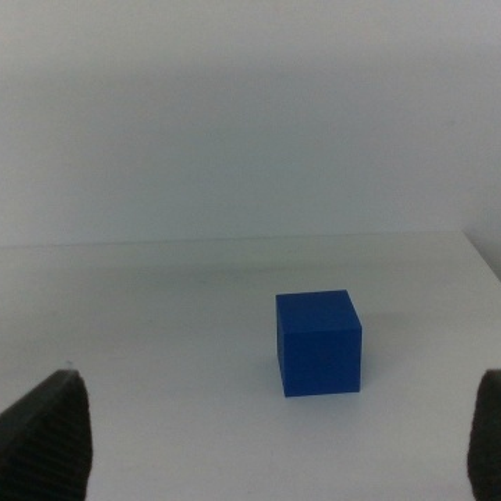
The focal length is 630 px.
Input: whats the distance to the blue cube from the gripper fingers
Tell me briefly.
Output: Something like 28.0 centimetres.
